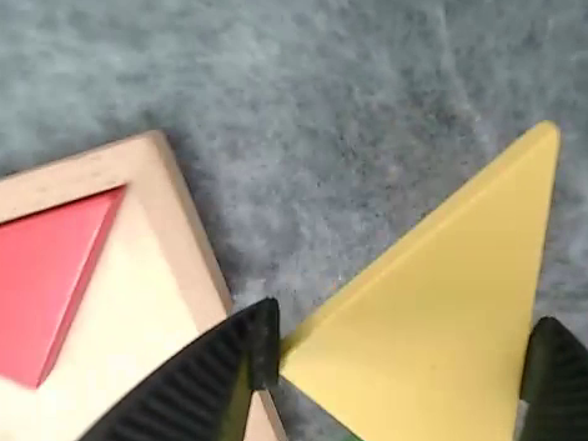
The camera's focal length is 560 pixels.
Along the camera's viewing axis, pixel (331,140) is 14.7 cm out.
From the lens, pixel (49,64) is about 14.8 cm away.
In this image, the depth of pixel (556,306) is roughly 15.6 cm.
The distance of pixel (467,271) from pixel (331,140) is about 5.5 cm.
From the viewpoint of this photo, pixel (467,271) is 10.7 cm away.
The range from the camera to pixel (184,45) is 14.3 cm.
Measured point to point, pixel (184,45) and pixel (181,299) are 6.9 cm apart.
